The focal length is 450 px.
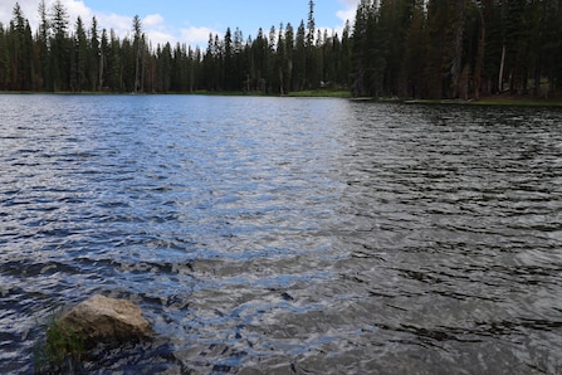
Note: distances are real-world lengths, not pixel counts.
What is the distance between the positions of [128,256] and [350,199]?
351 inches

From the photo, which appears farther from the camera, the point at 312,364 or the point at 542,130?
the point at 542,130

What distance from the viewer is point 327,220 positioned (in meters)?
14.1

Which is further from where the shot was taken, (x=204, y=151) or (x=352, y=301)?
(x=204, y=151)

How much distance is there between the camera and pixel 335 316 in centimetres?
835

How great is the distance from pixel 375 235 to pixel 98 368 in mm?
8540

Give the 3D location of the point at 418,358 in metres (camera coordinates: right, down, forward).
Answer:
(2.10, 2.64, 7.20)

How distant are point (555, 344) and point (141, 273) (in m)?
7.80

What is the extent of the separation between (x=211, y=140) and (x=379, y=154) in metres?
13.2

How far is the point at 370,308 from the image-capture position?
28.5 feet

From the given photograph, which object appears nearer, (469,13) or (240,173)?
(240,173)

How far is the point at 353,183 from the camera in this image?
19.7 meters

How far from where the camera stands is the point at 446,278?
1024 cm

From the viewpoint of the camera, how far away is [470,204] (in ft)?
54.6

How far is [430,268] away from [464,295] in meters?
1.39

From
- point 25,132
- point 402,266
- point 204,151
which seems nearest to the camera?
point 402,266

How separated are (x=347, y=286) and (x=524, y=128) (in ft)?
122

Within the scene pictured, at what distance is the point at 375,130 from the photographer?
41052mm

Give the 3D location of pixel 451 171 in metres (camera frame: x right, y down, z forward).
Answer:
(8.24, -0.78, 22.57)

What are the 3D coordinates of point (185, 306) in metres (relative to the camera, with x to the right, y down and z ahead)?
(-1.83, 2.26, 8.40)

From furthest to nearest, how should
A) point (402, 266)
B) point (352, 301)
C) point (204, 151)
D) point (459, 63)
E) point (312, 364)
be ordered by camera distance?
point (459, 63) → point (204, 151) → point (402, 266) → point (352, 301) → point (312, 364)

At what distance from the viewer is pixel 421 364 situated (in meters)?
7.04

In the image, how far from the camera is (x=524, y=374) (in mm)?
6860
